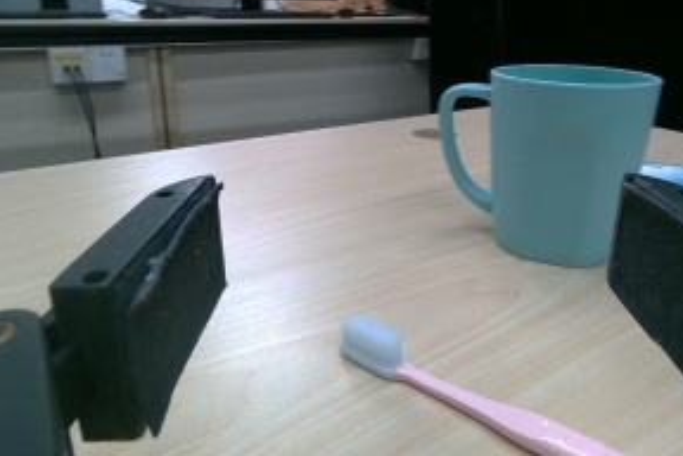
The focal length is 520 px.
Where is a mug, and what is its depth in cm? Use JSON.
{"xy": [572, 112], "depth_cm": 24.7}
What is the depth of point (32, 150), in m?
1.244
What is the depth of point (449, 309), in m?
0.241
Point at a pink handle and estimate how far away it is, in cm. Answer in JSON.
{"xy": [522, 423], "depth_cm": 17.0}
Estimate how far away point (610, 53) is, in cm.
105.3
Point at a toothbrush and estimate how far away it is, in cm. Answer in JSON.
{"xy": [373, 340], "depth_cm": 19.7}
